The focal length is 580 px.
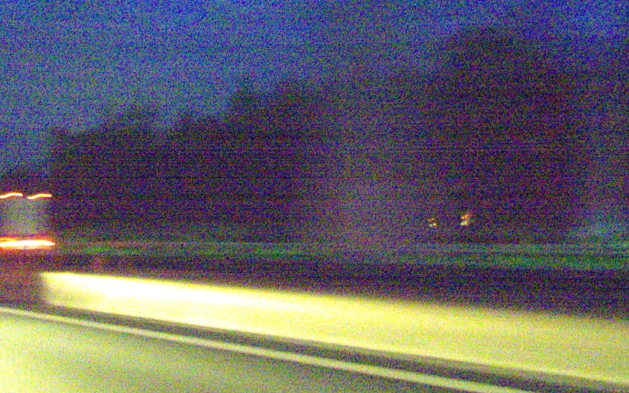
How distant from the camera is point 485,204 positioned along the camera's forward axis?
32119mm

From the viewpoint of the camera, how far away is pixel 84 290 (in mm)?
11190

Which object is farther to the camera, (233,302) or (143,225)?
(143,225)

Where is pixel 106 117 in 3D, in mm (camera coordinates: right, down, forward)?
(-19909, -7374, 53905)

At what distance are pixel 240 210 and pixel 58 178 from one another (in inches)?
1083

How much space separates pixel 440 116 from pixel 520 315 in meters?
29.5

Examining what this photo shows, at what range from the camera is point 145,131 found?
4971cm

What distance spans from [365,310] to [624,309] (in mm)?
2818

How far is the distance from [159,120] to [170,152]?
4240mm

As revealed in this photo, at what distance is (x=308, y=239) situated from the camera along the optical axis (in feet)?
114

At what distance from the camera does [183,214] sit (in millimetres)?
44607

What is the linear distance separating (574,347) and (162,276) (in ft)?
21.0

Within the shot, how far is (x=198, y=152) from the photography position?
4095 centimetres

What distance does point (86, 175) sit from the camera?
4825 cm

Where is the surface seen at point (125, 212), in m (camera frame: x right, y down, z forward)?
(-16.34, 1.33, 48.56)

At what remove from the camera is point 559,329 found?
21.3 ft

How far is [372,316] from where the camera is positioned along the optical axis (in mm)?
7652

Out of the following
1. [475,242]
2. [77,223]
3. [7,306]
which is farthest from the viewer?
[77,223]

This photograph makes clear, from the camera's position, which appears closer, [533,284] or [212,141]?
[533,284]

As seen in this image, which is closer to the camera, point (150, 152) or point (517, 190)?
point (517, 190)

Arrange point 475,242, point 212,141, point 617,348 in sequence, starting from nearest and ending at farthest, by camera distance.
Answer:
1. point 617,348
2. point 475,242
3. point 212,141

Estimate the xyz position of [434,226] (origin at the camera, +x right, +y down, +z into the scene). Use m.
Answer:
(6.24, 1.56, 32.23)

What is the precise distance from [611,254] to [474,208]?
8354 mm
